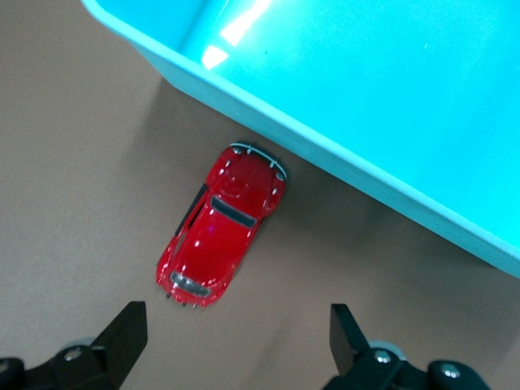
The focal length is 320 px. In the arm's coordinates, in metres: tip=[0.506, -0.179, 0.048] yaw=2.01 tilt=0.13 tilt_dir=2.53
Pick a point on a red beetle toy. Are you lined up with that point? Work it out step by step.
Red beetle toy: at (222, 236)
Going straight down, the gripper lands at: (236, 276)
Gap right in the image: about -0.009 m
Gap up in the image: about 0.035 m
Image right, in the arm's axes = (cos(yaw), sin(yaw)) = (cos(2.01), sin(2.01)) = (-0.425, 0.905)
Image up, in the arm's axes = (-sin(yaw), cos(yaw)) = (-0.905, -0.425)
Move = gap right * image right + gap up * image up = -0.009 * (-0.425, 0.905) + 0.035 * (-0.905, -0.425) = (-0.028, -0.023) m
Goal = tip + move = (0.506, -0.179) + (-0.028, -0.023) = (0.478, -0.202) m
Distance to move = sqrt((-0.028)^2 + (-0.023)^2) = 0.036 m
Lined up (within 0.02 m)? 0.036 >= 0.02, so no
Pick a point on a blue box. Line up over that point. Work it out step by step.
Blue box: at (366, 122)
Going straight down, the gripper lands at: (236, 276)
Gap right in the image: about 0.094 m
Gap up in the image: about 0.108 m
Image right, in the arm's axes = (cos(yaw), sin(yaw)) = (cos(2.01), sin(2.01)) = (-0.425, 0.905)
Image up, in the arm's axes = (-sin(yaw), cos(yaw)) = (-0.905, -0.425)
Move = gap right * image right + gap up * image up = 0.094 * (-0.425, 0.905) + 0.108 * (-0.905, -0.425) = (-0.138, 0.039) m
Goal = tip + move = (0.506, -0.179) + (-0.138, 0.039) = (0.368, -0.140) m
Distance to move = sqrt((-0.138)^2 + 0.039^2) = 0.143 m
Lined up before the move (within 0.02 m)? 0.143 >= 0.02, so no
